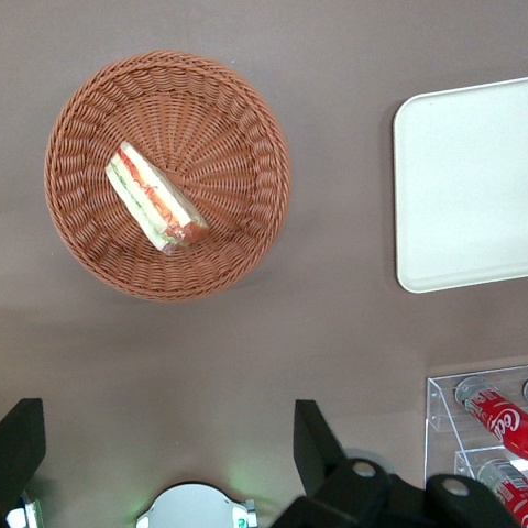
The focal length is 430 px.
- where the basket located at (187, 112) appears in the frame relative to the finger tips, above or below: Above.
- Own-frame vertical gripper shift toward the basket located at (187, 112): Up.
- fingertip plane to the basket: 39.3 centimetres.
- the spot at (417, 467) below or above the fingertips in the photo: Below.
